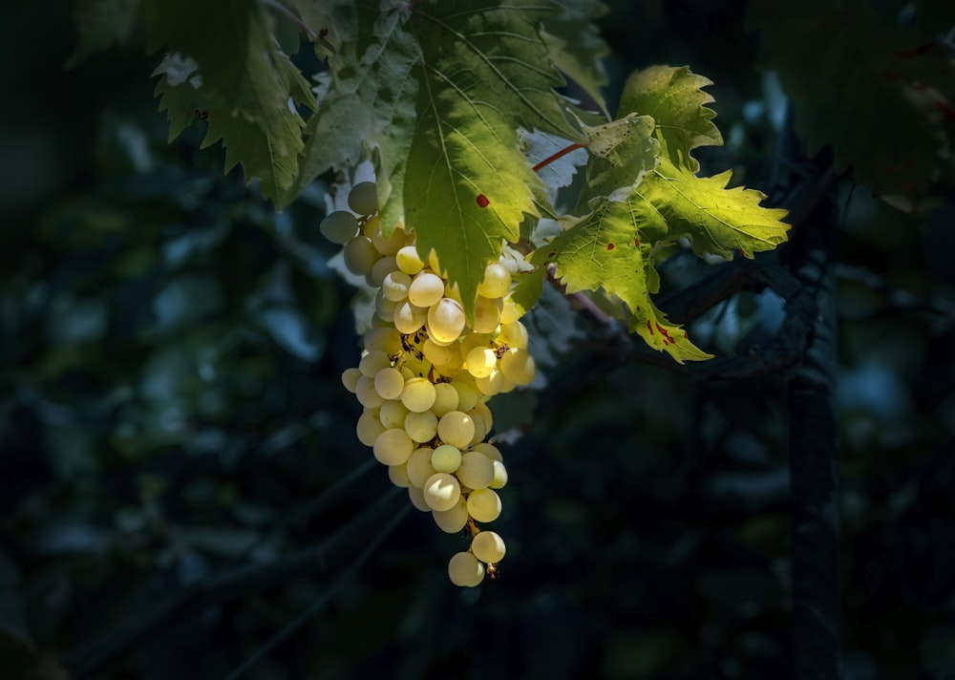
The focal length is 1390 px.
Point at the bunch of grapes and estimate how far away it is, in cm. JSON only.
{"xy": [435, 379], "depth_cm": 63.2}
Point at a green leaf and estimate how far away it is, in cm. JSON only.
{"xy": [616, 272], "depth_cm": 63.0}
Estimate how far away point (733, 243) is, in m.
0.638
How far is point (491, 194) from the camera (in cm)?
59.7
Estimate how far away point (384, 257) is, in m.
0.639
